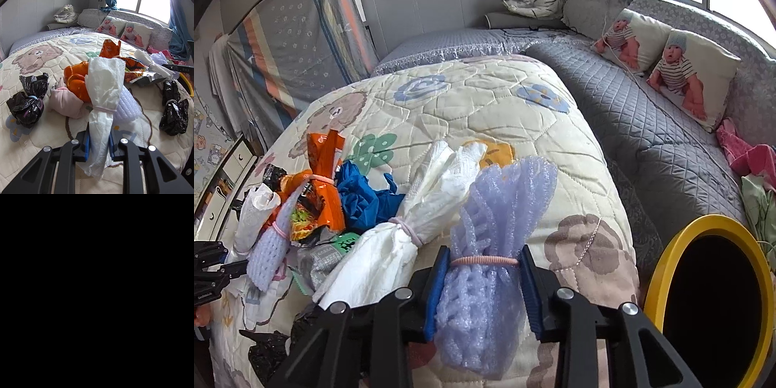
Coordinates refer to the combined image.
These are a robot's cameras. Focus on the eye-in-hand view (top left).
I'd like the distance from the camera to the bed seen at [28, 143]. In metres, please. around 0.101 metres
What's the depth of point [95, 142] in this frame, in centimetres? around 8.5 centimetres
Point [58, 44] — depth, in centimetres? around 34.1 centimetres
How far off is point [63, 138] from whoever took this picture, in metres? around 0.117 metres
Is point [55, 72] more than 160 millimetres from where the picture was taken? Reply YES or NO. YES
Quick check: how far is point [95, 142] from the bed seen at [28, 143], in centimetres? around 11.1 centimetres
